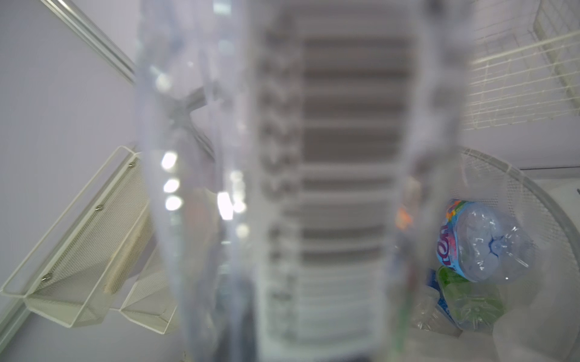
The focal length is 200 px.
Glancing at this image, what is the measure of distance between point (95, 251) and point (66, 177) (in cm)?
16.3

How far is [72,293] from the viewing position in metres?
0.399

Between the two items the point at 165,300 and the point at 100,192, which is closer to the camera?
the point at 100,192

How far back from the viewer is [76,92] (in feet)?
1.504

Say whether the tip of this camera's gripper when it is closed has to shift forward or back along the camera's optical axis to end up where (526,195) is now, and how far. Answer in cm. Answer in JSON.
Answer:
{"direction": "forward", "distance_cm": 10.1}

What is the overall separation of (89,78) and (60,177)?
223 mm

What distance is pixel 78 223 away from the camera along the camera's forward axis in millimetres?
439

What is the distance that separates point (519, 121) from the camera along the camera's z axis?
0.371 m

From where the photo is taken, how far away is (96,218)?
0.458 m

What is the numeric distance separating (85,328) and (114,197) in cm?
27.6

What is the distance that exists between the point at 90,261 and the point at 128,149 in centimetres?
24.8

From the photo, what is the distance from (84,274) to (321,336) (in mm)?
580

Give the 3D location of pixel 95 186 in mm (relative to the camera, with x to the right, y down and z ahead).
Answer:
(-444, 25, 473)

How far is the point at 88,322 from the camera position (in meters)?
0.352

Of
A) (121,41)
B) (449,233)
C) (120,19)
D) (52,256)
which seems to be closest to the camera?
(449,233)

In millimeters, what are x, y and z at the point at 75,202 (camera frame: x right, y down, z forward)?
(-460, 57, 442)

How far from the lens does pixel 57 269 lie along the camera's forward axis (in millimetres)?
406

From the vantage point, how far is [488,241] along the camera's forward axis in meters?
0.221

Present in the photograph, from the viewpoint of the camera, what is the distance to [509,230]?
0.694 ft

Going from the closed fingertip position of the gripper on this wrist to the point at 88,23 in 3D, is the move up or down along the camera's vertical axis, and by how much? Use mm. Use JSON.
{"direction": "up", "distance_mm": 368}

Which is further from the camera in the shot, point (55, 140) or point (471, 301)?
point (55, 140)

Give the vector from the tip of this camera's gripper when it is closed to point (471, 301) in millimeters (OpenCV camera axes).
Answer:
(238, 102, 168)

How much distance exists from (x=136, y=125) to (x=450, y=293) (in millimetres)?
745

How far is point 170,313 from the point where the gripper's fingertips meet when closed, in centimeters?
60.6

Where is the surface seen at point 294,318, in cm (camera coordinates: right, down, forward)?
(0.3, 4.6, 6.9)

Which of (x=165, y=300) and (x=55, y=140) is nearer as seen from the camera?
(x=55, y=140)

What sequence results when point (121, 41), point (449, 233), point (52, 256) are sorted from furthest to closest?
point (121, 41)
point (52, 256)
point (449, 233)
